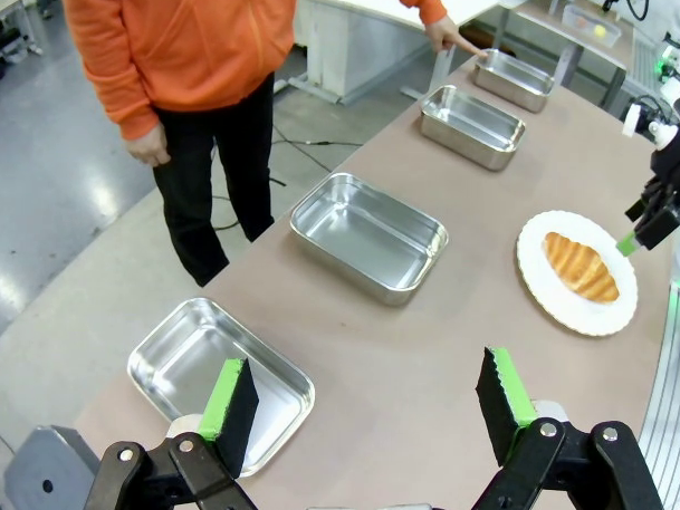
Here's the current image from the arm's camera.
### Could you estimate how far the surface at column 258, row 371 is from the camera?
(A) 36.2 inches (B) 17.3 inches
(B) 17.3 inches

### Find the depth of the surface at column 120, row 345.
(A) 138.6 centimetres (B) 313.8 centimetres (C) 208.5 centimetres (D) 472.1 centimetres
(A) 138.6 centimetres

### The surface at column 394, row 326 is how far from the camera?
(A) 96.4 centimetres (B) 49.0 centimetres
(B) 49.0 centimetres

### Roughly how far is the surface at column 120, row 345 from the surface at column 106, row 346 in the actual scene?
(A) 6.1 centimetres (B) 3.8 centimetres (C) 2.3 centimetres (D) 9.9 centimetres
(A) 6.1 centimetres

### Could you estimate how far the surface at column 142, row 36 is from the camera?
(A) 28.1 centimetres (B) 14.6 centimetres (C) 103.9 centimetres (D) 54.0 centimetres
(D) 54.0 centimetres

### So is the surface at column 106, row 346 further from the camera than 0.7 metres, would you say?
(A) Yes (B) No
(A) Yes

